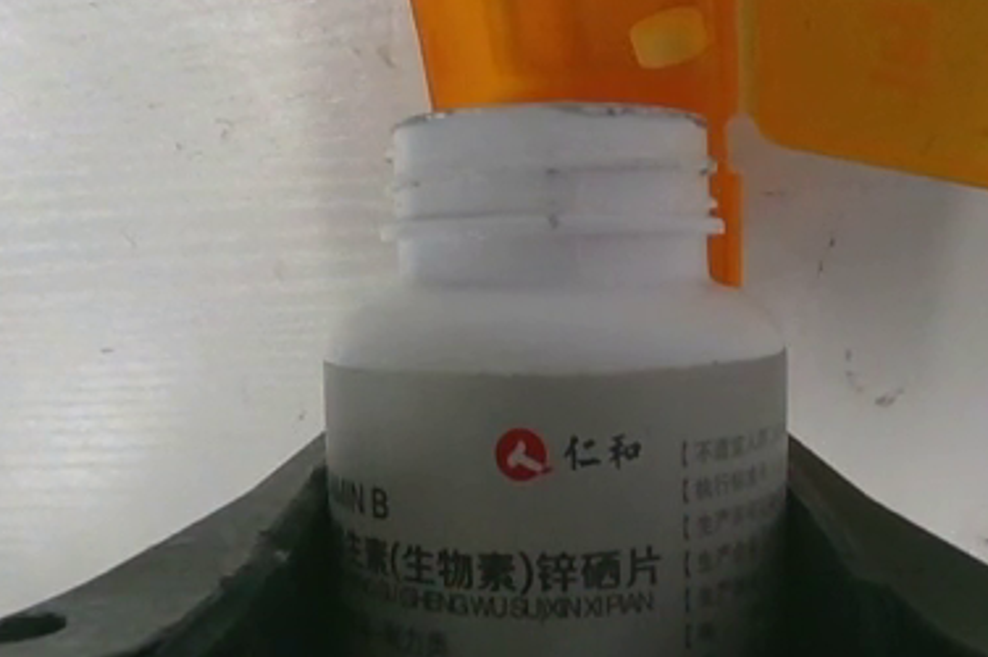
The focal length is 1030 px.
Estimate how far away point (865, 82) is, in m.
0.12
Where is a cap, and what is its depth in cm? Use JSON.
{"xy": [881, 45], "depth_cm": 11.3}
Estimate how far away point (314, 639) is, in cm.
9.9
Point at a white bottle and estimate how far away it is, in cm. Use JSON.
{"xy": [555, 408], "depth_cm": 9.2}
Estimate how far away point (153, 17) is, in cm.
15.2
